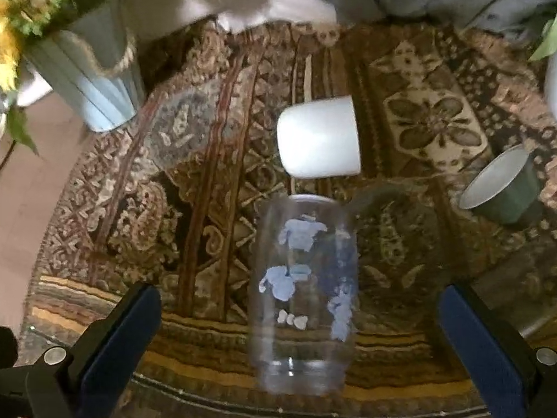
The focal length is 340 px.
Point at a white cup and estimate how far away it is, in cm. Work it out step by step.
Position in the image: (316, 134)
Edges: (278, 143), (357, 134)
Apparent size = sqrt((357 - 278)^2 + (143 - 134)^2) = 80 px
Actual size ≈ 6.5 cm
Depth = focal length * actual size / apparent size = 340 * 6.5 / 80 = 27.6 cm
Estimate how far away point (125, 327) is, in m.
0.08
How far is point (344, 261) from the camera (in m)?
0.20
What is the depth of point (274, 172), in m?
0.32
